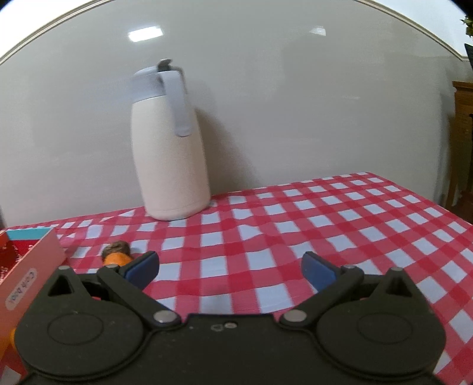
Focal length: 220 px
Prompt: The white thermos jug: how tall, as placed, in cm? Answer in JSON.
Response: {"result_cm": 24.9}

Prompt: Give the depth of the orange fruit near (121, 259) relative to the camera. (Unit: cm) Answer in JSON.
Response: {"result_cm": 22.2}

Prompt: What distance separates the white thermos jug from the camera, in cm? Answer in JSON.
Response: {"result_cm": 33.4}

